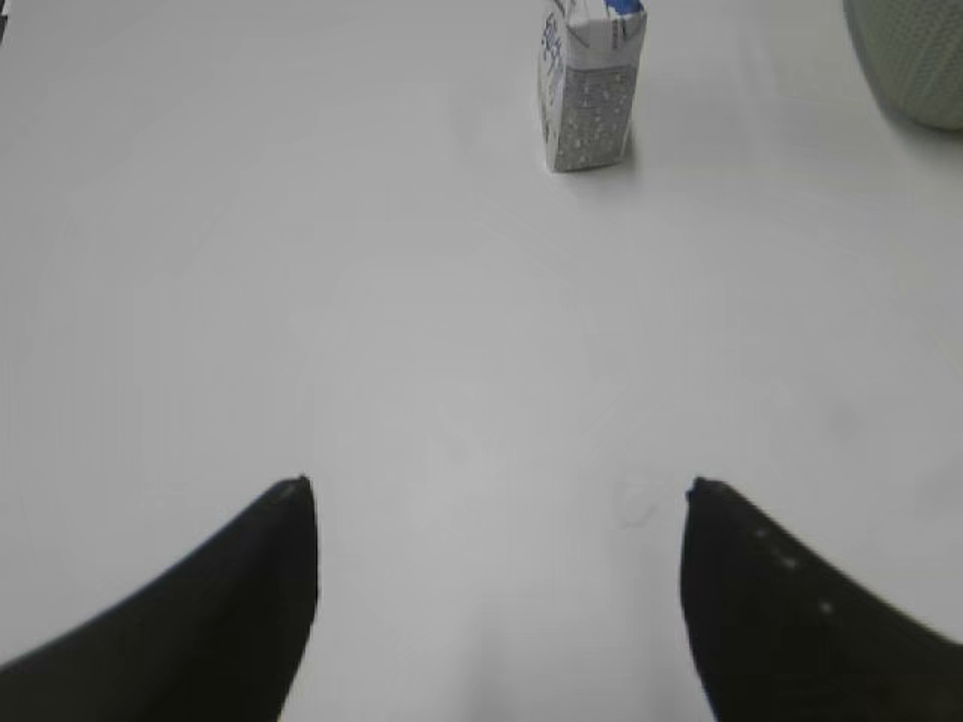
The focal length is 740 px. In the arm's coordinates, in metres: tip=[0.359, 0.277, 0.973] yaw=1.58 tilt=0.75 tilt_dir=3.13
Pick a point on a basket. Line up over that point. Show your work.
Basket: pixel (918, 60)
Where the gripper would land: (481, 605)
Error right in the image ≈ 0.217 m
Error up in the image ≈ 0.263 m
Image right, in the arm's axes = (cos(yaw), sin(yaw)) = (cos(1.58), sin(1.58)) = (-0.009, 1.000)
Image up, in the arm's axes = (-sin(yaw), cos(yaw)) = (-1.000, -0.009)
Move = error right × image right + error up × image up = 0.217 × (-0.009, 1.000) + 0.263 × (-1.000, -0.009) = (-0.265, 0.215) m
New position = tip + move = (0.359, 0.277) + (-0.265, 0.215) = (0.094, 0.492) m
Distance to move = √((-0.265)² + 0.215²) = 0.341 m
Lined up before moving (within 0.02 m)? 0.341 ≥ 0.02, so no
